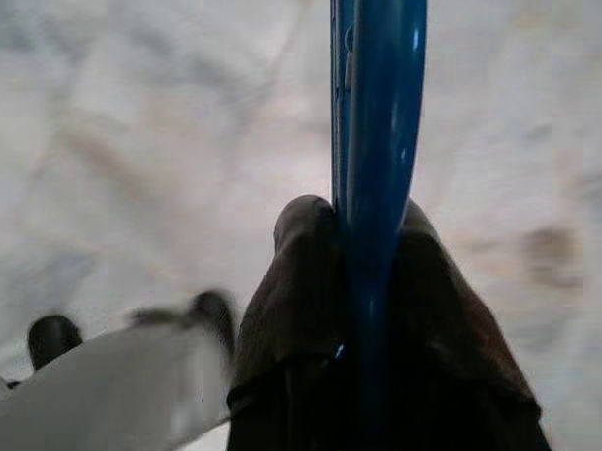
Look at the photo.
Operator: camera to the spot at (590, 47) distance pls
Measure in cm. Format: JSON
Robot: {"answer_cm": 82.6}
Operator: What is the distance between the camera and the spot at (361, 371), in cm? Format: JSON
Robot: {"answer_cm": 6.2}
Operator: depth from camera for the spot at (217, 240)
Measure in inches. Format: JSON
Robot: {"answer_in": 22.9}
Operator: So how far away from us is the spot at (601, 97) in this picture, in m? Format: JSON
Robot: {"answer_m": 0.821}
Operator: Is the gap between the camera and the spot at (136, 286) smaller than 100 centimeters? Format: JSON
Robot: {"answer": true}
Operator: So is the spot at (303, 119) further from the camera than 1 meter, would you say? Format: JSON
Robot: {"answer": false}
